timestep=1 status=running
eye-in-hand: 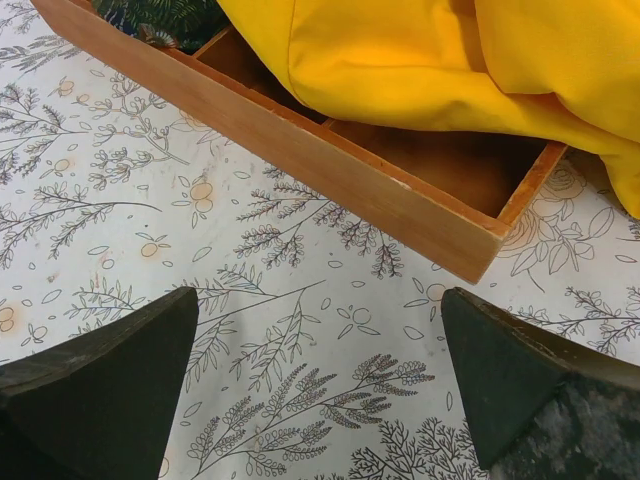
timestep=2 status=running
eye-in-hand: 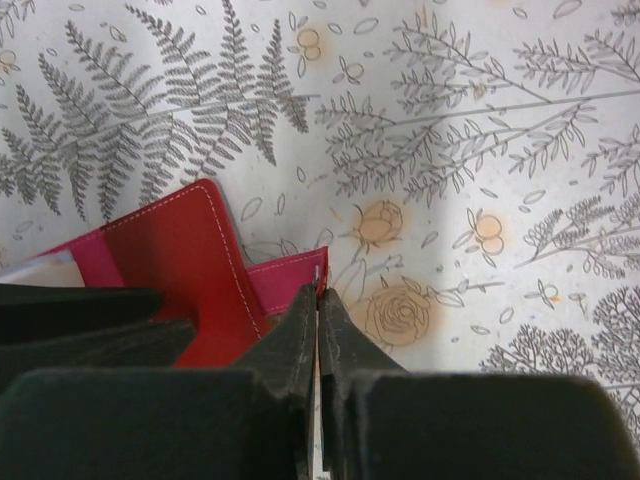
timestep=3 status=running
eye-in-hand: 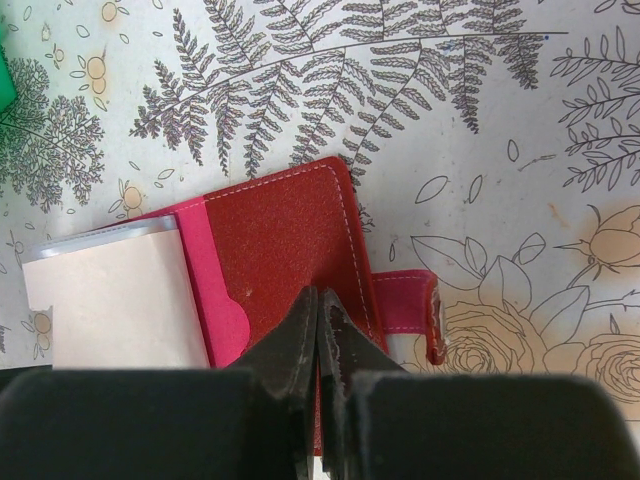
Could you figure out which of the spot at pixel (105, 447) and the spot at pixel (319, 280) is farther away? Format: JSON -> {"value": "spot at pixel (319, 280)"}
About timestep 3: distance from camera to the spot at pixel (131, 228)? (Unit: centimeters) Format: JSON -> {"value_cm": 16.7}
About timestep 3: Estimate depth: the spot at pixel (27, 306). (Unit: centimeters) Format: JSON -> {"value_cm": 22.8}
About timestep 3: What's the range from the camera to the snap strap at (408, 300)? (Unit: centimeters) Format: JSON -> {"value_cm": 14.3}
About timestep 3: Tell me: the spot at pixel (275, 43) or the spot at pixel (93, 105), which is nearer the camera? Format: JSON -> {"value": "spot at pixel (275, 43)"}
